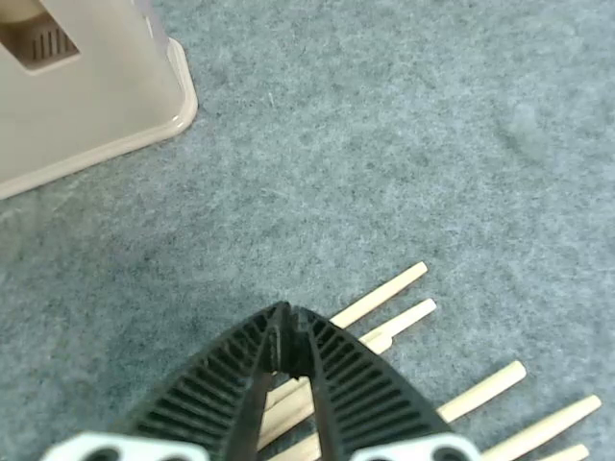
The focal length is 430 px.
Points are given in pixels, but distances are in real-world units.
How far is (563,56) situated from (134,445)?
23.5 centimetres

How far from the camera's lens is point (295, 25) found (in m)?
0.240

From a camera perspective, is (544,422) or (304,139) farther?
(304,139)

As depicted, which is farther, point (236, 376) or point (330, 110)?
point (330, 110)

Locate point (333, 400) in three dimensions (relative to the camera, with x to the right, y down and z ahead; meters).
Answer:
(0.003, 0.034, 0.087)

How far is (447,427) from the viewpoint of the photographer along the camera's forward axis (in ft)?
0.254

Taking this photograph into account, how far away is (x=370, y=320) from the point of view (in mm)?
166

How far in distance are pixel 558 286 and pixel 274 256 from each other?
0.111m

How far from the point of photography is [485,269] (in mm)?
169

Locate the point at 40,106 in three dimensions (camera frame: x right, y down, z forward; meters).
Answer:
(-0.116, -0.052, 0.182)

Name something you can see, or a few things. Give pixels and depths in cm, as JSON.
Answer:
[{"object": "basket", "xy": [86, 107], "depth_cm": 19.0}]

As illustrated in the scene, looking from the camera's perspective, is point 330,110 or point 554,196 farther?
point 330,110

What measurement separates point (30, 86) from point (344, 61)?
141 millimetres

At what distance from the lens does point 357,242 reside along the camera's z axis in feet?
0.591

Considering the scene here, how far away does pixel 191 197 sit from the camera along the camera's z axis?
20.0 centimetres

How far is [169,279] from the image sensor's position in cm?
18.4

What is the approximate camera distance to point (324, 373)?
0.095m

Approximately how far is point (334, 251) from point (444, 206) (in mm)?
50
